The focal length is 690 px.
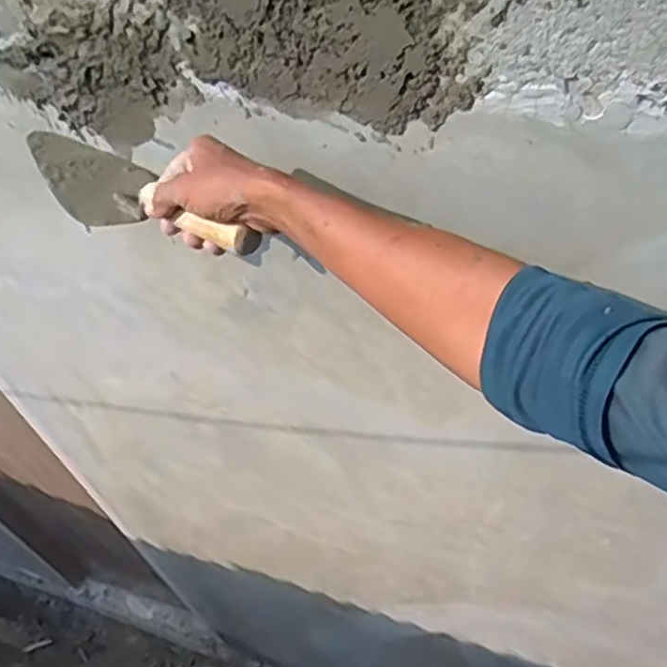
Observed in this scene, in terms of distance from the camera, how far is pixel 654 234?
1.781ft

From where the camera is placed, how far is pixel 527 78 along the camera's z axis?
493 millimetres

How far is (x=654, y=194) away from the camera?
51.8 centimetres

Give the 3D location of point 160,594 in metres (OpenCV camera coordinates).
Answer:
(-0.563, 0.861, 2.367)

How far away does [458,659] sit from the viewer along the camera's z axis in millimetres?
1516

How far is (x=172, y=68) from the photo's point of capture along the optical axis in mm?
621

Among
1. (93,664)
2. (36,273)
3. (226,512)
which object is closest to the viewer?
(36,273)

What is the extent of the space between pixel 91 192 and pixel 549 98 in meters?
0.446

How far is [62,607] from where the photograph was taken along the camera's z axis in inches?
102.00

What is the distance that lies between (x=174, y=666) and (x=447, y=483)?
73.25 inches

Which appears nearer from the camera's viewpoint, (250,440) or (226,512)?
(250,440)

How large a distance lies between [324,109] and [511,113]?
0.537 feet

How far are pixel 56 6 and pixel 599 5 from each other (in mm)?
458

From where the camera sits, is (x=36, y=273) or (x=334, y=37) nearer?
(x=334, y=37)

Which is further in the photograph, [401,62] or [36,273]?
[36,273]

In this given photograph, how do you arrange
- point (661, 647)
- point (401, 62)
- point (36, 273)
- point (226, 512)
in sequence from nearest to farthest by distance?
point (401, 62) → point (36, 273) → point (661, 647) → point (226, 512)

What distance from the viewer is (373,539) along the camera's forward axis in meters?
1.238

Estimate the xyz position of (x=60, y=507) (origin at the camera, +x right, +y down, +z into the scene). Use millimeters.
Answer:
(-773, 494, 2067)

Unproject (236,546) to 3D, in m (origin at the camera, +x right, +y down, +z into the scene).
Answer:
(-0.207, 0.464, 1.543)

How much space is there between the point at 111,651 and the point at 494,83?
254.5cm

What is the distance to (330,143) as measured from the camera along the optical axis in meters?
0.616

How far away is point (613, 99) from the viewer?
0.476 m

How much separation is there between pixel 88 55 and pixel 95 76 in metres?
0.022
